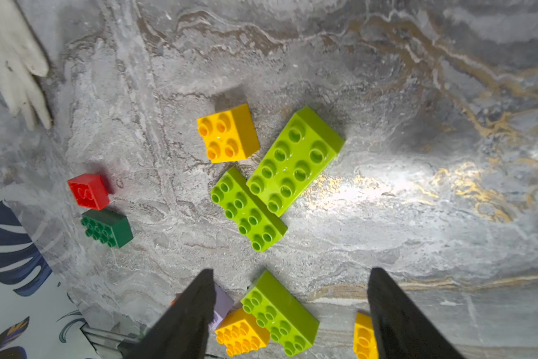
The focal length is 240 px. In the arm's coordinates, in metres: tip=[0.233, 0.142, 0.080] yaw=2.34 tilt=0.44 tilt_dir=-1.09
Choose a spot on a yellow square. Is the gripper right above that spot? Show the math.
Yellow square: pixel (228, 133)
Going straight down, the gripper lands at: (343, 191)
Offset right in the image ≈ -0.075 m
Offset up in the image ≈ 0.033 m
Image right, in the arm's axes = (cos(yaw), sin(yaw)) = (cos(2.34), sin(2.34)) = (-0.696, 0.718)
Image up, in the arm's axes = (-sin(yaw), cos(yaw)) = (-0.718, -0.696)
Move = offset right · image right + offset up · image up = -0.075 · (-0.696, 0.718) + 0.033 · (-0.718, -0.696) = (0.029, -0.077) m
Target = tip + move = (0.233, 0.142) + (0.029, -0.077) = (0.262, 0.065) m
Distance to move = √(0.029² + (-0.077)²) = 0.082 m
Lined up (within 0.02 m)? 0.082 ≥ 0.02, so no
